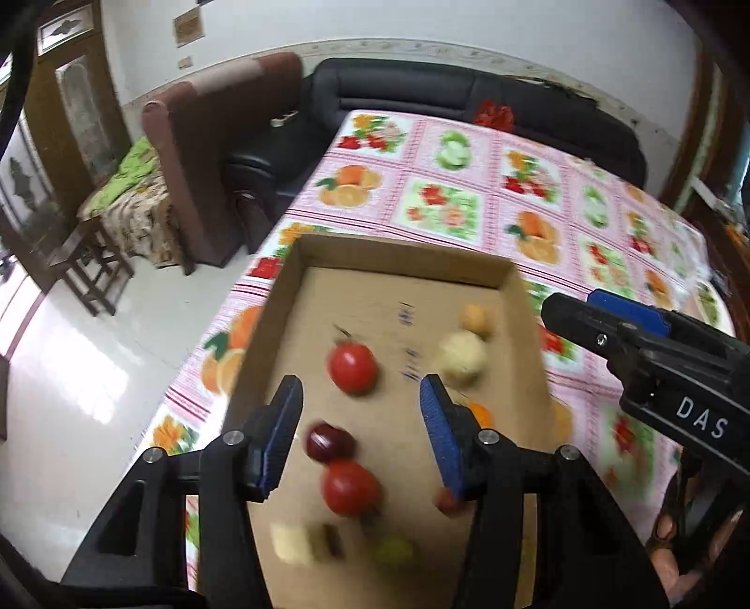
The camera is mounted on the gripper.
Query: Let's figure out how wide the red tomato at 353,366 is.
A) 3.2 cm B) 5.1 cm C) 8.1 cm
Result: A
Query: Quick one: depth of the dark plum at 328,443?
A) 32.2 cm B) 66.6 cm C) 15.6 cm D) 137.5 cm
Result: C
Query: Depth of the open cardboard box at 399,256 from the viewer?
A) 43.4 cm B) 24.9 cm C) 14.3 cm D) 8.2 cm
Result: B
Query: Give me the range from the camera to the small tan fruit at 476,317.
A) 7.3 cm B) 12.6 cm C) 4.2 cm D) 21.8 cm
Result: D
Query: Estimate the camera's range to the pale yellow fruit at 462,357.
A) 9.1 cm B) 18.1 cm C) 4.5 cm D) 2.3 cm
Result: B
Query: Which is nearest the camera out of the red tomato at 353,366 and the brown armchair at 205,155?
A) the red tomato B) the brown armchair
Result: A
